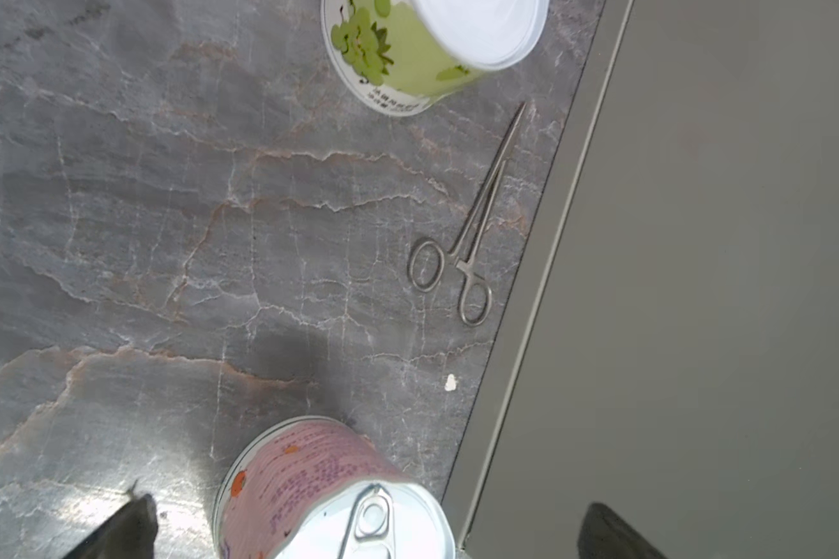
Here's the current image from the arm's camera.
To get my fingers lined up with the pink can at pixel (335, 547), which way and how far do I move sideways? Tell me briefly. Close to 0.8 centimetres to the left.
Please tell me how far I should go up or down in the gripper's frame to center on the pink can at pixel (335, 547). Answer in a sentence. Shift 4.2 centimetres down.
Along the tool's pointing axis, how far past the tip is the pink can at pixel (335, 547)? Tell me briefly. 2.2 centimetres in the pointing direction.
